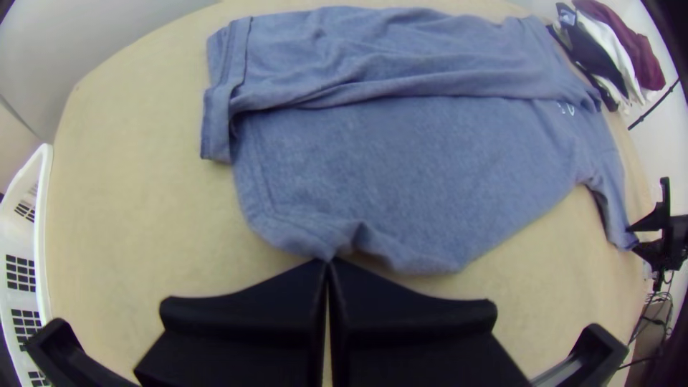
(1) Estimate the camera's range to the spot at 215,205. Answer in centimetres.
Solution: The camera is 16.0 cm from the spot at 215,205.
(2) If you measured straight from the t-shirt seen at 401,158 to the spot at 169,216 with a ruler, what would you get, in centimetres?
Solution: roughly 17.6 cm
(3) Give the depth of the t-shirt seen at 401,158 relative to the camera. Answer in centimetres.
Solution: That's 17.1 cm.
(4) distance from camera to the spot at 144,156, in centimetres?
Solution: It's 17.2 cm away.
